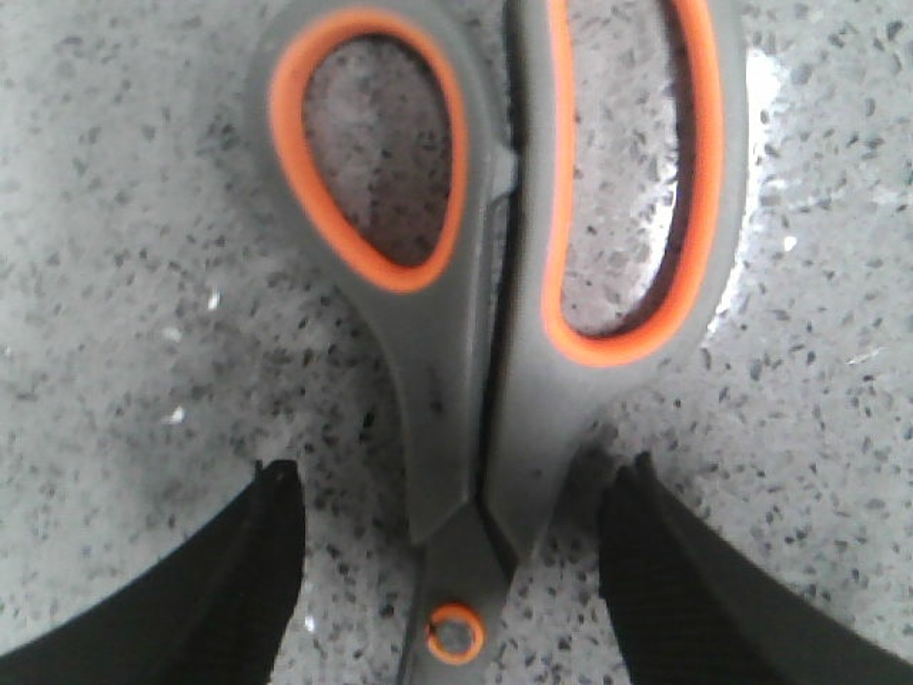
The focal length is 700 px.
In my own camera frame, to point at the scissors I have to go up.
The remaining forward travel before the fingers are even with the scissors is 0.8 centimetres.
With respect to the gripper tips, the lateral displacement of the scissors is 0.7 centimetres right.
